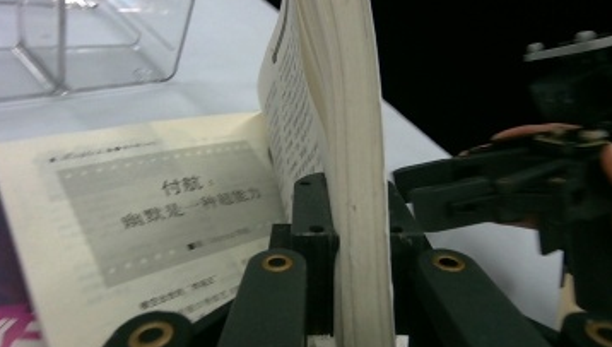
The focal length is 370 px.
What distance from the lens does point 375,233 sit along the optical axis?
0.08 metres

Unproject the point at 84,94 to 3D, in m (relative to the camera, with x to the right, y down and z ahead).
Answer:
(-0.140, -0.050, 0.237)

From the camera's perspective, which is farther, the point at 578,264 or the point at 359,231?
the point at 578,264

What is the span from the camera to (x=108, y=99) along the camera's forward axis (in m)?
0.24

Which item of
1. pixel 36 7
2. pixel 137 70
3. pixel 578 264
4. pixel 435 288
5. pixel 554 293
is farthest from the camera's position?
pixel 554 293

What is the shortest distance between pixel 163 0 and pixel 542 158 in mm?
261

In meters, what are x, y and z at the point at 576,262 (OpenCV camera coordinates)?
(0.173, 0.057, 0.231)

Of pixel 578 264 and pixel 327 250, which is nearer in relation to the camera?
pixel 327 250

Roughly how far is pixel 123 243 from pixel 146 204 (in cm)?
2.4

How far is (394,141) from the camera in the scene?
1.250 feet

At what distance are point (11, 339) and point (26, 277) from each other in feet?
0.07

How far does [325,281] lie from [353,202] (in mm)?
18

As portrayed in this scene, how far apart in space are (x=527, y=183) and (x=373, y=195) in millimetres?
152

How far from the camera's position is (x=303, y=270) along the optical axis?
0.07 meters

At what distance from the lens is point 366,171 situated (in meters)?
0.08

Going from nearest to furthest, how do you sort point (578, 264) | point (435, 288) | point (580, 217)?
point (435, 288), point (580, 217), point (578, 264)

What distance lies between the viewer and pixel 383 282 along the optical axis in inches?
2.93

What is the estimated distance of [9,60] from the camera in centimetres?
22.7

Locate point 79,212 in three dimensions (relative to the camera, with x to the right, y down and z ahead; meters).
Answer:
(-0.098, 0.017, 0.161)

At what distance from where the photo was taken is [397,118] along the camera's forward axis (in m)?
0.42

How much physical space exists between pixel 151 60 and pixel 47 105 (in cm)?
8.2

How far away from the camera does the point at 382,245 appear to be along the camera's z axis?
76 mm

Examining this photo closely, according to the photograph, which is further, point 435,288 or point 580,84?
point 580,84
